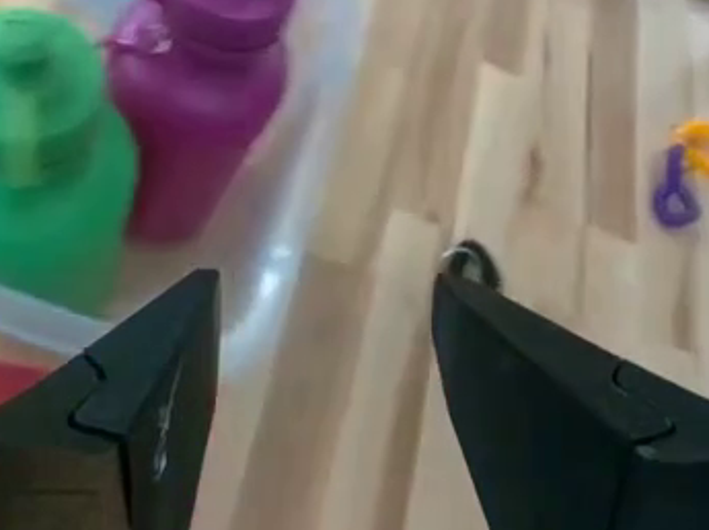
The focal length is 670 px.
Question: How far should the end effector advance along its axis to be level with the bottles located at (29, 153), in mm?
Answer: 74 mm

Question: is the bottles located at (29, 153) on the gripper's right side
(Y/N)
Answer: N

